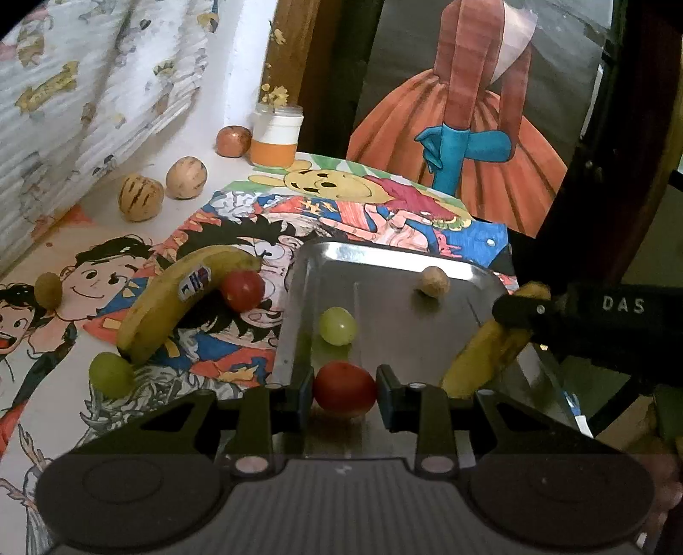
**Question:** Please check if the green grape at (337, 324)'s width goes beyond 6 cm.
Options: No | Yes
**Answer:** No

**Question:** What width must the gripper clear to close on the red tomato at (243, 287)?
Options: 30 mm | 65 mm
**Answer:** 30 mm

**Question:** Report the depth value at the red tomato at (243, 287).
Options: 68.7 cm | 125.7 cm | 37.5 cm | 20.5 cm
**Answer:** 20.5 cm

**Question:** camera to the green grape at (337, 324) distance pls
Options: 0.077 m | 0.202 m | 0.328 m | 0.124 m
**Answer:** 0.202 m

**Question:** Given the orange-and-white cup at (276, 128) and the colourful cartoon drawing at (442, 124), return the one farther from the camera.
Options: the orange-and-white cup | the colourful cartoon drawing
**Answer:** the colourful cartoon drawing

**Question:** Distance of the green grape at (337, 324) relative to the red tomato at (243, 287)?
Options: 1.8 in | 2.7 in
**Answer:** 2.7 in

